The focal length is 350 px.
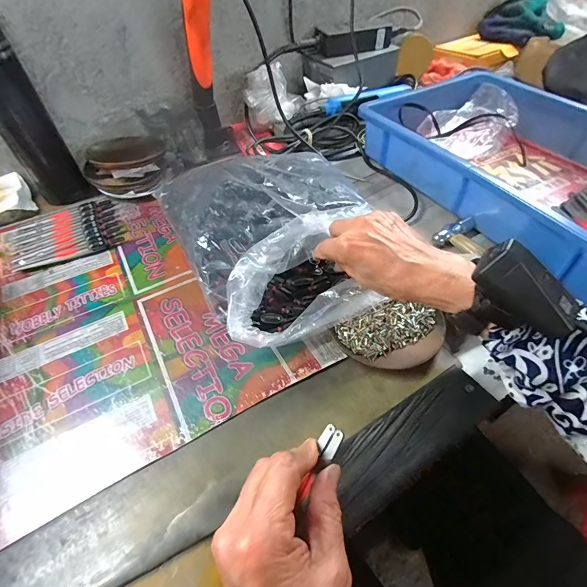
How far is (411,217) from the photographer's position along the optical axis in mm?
483

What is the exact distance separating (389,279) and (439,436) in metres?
0.14

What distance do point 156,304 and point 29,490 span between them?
7.67 inches

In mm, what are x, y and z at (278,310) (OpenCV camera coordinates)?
(-16, 18, 372)

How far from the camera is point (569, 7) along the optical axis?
862mm

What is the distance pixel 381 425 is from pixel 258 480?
13.0cm

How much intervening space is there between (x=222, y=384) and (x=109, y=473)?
4.39 inches

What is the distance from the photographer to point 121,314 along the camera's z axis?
1.273ft

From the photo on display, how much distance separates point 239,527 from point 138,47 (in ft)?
2.04

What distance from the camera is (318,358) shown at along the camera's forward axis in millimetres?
341

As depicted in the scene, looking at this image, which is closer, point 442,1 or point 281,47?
point 281,47

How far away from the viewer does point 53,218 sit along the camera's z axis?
495 millimetres

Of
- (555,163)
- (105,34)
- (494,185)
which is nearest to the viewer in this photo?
(494,185)

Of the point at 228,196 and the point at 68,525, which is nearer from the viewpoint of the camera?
the point at 68,525

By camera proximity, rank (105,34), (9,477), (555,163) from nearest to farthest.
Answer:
(9,477) < (105,34) < (555,163)

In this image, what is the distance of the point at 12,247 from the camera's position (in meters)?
0.46

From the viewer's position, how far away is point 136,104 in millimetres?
557

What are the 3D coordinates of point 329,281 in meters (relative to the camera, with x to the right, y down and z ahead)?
(0.042, -0.014, 0.398)

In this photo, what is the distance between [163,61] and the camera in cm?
54.2

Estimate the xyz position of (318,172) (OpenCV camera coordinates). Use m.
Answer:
(0.034, -0.164, 0.474)

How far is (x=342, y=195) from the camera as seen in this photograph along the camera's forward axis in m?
0.44

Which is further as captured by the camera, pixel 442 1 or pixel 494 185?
pixel 442 1

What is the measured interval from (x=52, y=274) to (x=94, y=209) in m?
0.12
